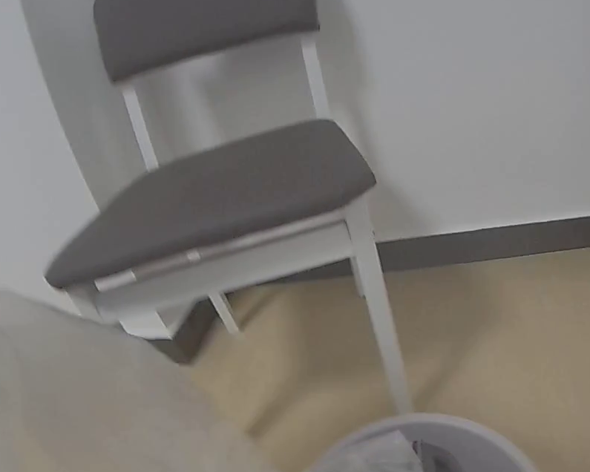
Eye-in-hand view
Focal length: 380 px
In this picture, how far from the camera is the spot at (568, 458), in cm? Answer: It's 40.8 cm away.
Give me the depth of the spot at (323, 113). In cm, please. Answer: Close to 69.7 cm.
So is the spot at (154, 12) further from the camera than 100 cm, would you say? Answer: nope
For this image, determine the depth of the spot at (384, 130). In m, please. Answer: Looks like 0.786 m.
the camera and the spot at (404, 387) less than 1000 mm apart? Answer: yep
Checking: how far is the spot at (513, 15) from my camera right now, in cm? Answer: Close to 59.0 cm.
